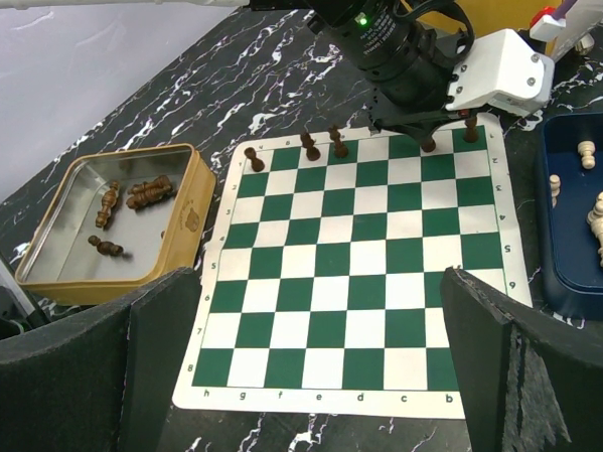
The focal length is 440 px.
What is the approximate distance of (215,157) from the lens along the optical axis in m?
0.594

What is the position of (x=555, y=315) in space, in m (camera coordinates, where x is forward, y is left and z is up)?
(0.355, -0.218, -0.077)

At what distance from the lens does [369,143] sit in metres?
0.523

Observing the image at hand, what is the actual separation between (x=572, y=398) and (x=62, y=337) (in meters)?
0.091

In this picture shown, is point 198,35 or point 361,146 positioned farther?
point 198,35

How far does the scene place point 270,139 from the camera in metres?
0.581

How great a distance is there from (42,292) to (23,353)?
49.4 centimetres

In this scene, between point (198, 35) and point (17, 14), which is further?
point (198, 35)

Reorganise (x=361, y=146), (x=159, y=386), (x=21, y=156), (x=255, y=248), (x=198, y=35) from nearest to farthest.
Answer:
(x=159, y=386) < (x=255, y=248) < (x=361, y=146) < (x=21, y=156) < (x=198, y=35)

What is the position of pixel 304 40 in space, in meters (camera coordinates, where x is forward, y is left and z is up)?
(0.681, -0.006, 0.289)

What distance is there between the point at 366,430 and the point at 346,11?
32.0cm

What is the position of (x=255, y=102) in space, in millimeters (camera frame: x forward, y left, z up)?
(634, 65, 178)

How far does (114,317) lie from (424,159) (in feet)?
1.438

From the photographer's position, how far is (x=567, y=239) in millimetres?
384

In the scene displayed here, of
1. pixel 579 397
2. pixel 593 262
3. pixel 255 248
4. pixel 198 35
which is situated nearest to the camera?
pixel 579 397

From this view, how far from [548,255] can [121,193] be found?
0.522m

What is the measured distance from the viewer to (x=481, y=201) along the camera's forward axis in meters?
0.434

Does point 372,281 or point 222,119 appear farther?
point 222,119

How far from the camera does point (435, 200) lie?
452 mm

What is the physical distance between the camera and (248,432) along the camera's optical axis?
38.7 centimetres

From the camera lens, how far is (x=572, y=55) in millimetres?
504

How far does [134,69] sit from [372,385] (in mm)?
659

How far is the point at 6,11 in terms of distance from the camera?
62.1cm
